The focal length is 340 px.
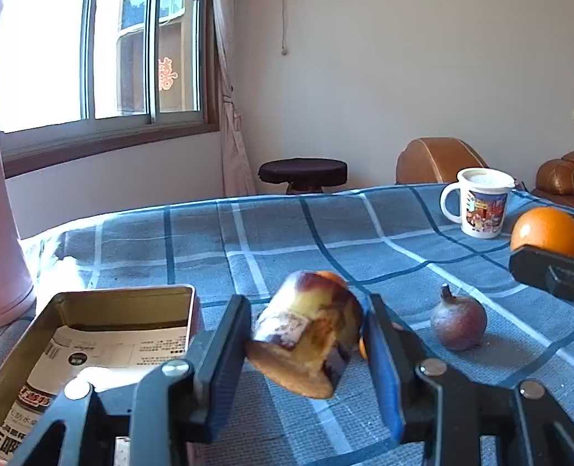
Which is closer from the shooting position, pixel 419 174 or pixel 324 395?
pixel 324 395

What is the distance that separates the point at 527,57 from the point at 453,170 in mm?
1714

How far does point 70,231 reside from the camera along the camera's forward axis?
1.403ft

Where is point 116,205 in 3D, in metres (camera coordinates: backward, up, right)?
(-1.456, 0.124, -0.809)

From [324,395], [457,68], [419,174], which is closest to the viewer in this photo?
[324,395]

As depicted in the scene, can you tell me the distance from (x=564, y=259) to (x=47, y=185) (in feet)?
4.586

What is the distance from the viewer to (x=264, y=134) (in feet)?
8.706

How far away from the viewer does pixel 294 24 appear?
230.9cm

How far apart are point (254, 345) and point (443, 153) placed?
155.2 centimetres

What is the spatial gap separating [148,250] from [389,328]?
400 millimetres

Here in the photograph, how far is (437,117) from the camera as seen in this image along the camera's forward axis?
7.540ft

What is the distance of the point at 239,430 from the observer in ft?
0.645

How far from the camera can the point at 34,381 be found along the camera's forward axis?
0.199 metres

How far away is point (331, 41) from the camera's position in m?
2.295

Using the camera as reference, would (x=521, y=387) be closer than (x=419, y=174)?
Yes

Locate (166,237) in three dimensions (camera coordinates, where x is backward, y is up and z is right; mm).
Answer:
(-451, -8, -167)

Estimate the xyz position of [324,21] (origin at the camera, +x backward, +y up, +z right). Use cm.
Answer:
(-224.7, 164.0, 27.5)

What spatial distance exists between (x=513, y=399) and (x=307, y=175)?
2.109 m

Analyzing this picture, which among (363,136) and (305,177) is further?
(363,136)

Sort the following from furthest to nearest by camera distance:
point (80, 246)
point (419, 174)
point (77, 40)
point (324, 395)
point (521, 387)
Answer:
point (419, 174)
point (77, 40)
point (80, 246)
point (324, 395)
point (521, 387)

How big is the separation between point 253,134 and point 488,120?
1.900 m

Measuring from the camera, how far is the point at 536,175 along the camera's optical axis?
2.139 m

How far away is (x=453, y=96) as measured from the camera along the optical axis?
220.5 centimetres
